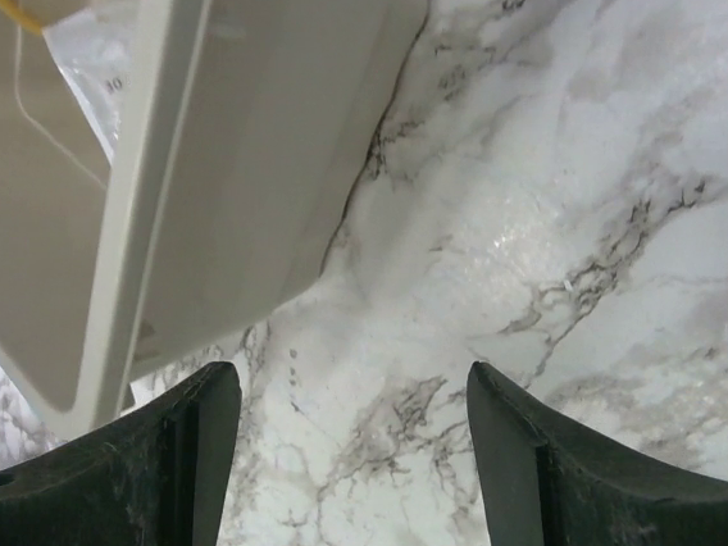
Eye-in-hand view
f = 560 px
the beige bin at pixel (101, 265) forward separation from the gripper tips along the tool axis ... 3.1 centimetres
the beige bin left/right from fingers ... 7.3 centimetres to the left
